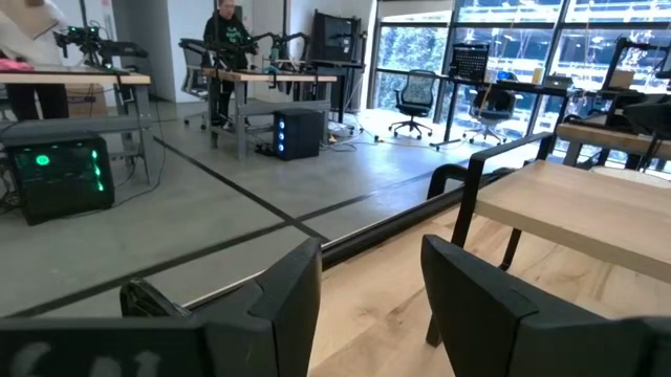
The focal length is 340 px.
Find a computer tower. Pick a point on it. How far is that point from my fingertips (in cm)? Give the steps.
Where the fingertips would meet: pixel (370, 251), depth: about 11.0 cm
Computer tower: pixel (299, 124), depth: about 336.1 cm
Forward = object depth - fingertip depth = 336.1 - 11.0 = 325.1 cm
Right of the fingertips: about -40.1 cm
Down from the fingertips: about -68.9 cm
Distance = sqrt(forward^2 + right^2 + down^2) = sqrt(325.1^2 + (-40.1)^2 + (-68.9)^2) = 334.7 cm
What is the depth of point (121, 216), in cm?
217.8
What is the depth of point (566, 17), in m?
3.597
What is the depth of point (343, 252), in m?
0.431
